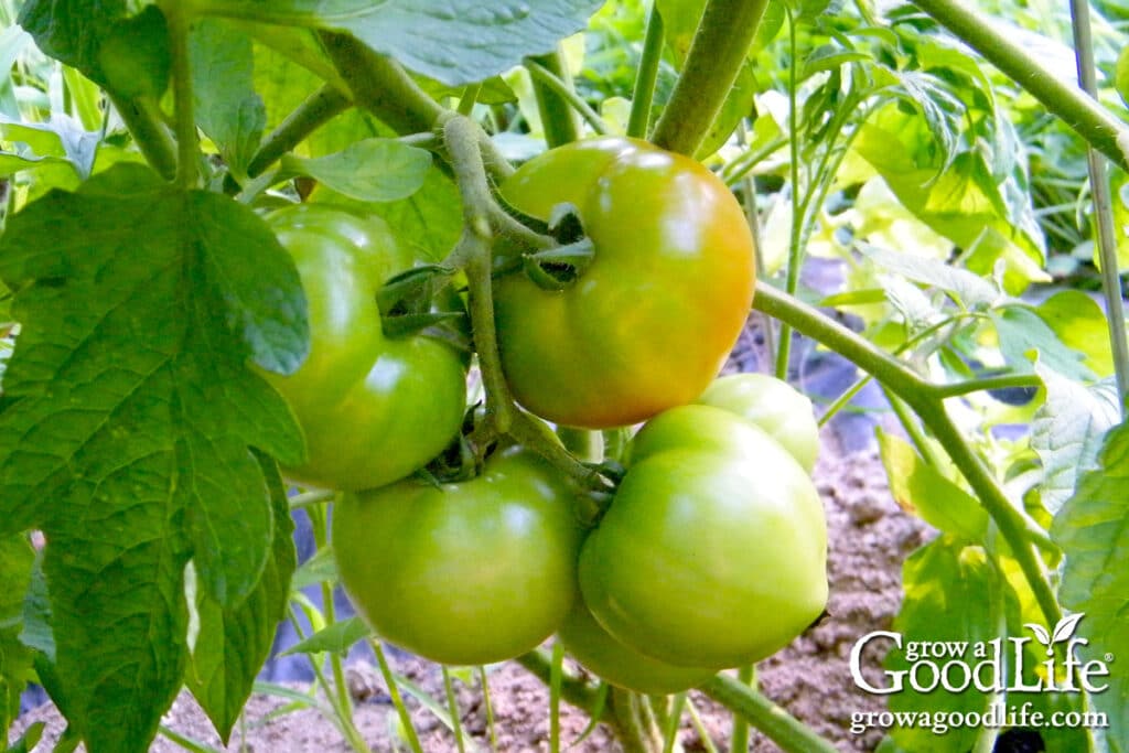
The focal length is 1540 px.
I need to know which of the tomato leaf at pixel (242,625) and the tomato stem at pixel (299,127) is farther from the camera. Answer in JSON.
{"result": "tomato stem"}
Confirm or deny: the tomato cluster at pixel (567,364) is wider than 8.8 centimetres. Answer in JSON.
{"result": true}
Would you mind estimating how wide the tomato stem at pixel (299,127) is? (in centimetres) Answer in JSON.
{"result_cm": 0.8}
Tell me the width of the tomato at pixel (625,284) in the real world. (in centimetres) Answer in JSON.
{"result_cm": 6.9}
